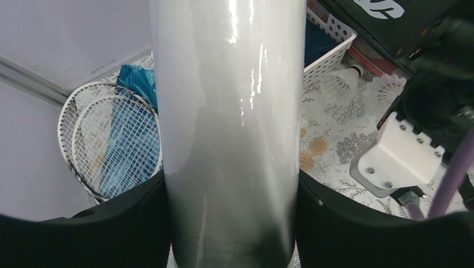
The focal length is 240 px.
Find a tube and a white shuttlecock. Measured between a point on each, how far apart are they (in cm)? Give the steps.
Tube: at (229, 43), depth ≈ 7.6 cm
White shuttlecock: at (385, 86), depth ≈ 41.5 cm
Offset in the image plane ≈ 26.6 cm
Depth offset = 41.5 − 7.6 = 33.9 cm
Straight-line distance = √(offset in the image plane² + depth offset²) = √(26.6² + 33.9²) = 43.1 cm
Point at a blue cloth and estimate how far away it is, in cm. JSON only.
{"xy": [135, 78], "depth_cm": 40.7}
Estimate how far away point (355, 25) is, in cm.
35.7
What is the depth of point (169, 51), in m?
0.082
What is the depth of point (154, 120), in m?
0.402
